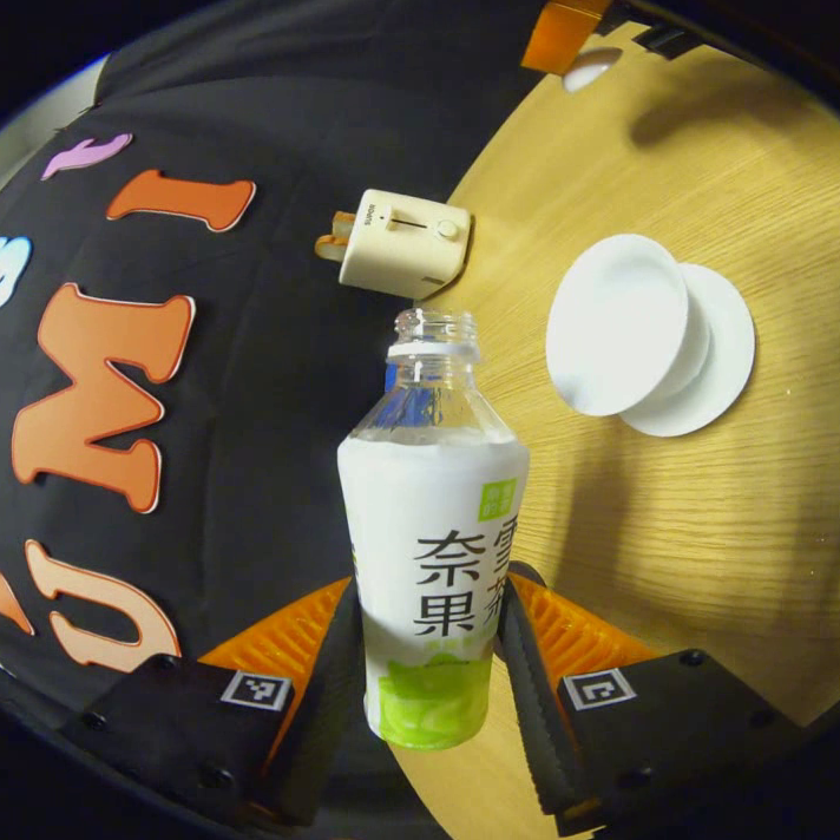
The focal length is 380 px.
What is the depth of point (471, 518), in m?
0.101
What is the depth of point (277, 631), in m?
0.095
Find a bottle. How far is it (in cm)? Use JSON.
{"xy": [431, 453], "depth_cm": 9.7}
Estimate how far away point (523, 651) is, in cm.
9.0
